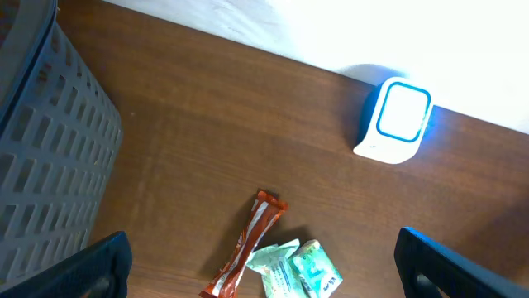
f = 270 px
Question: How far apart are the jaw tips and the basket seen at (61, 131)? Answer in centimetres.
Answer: about 25.2 centimetres

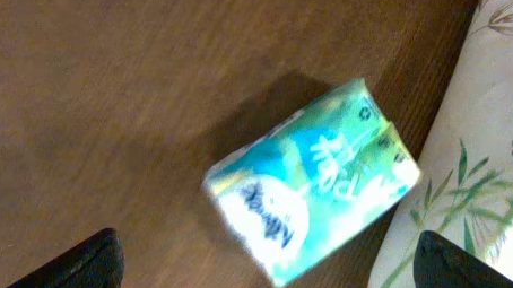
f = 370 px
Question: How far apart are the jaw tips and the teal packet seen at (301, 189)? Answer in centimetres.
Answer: about 4.8 centimetres

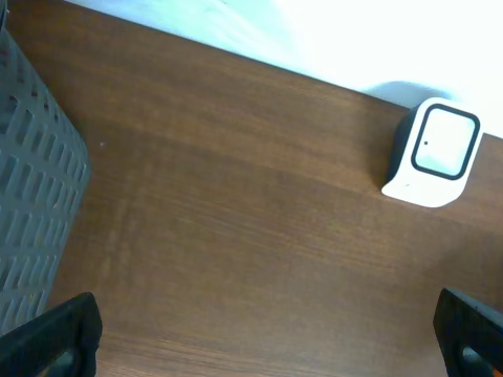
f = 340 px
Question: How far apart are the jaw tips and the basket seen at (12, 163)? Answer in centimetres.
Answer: about 25.2 centimetres

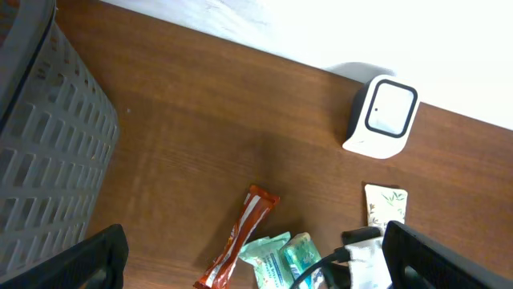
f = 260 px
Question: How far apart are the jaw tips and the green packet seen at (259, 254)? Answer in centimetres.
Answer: about 33.4 centimetres

